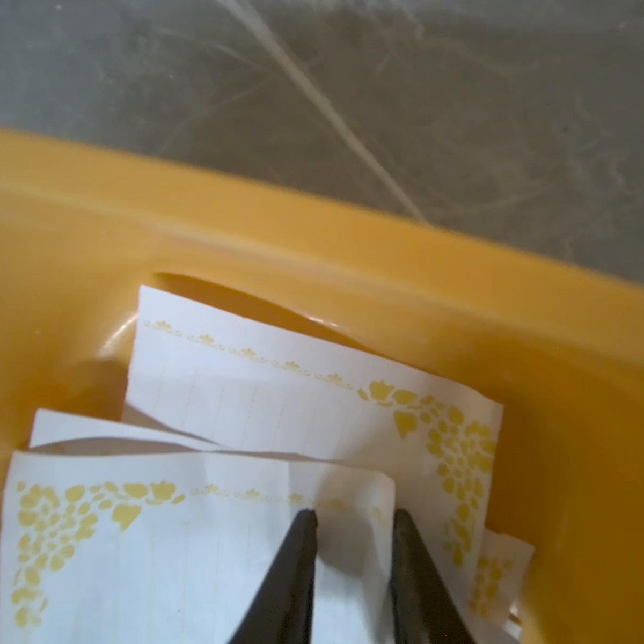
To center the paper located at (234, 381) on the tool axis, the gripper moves 2.8 centimeters left and 3.6 centimeters up.
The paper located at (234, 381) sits 4.7 centimeters from the gripper's fingertips.
